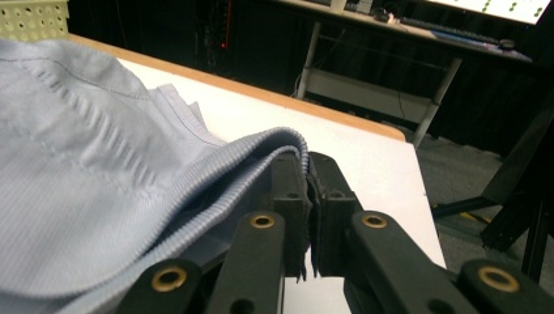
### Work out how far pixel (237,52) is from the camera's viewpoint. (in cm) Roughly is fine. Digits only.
200

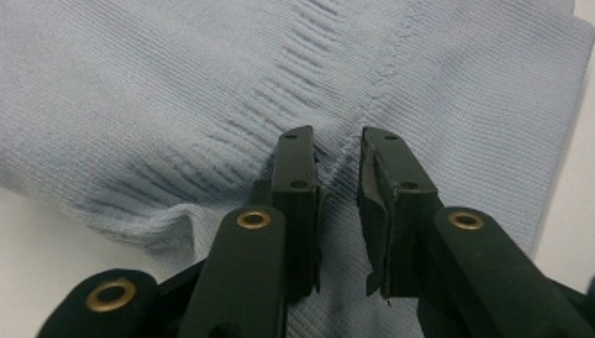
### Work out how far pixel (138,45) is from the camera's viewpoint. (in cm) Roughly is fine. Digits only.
13

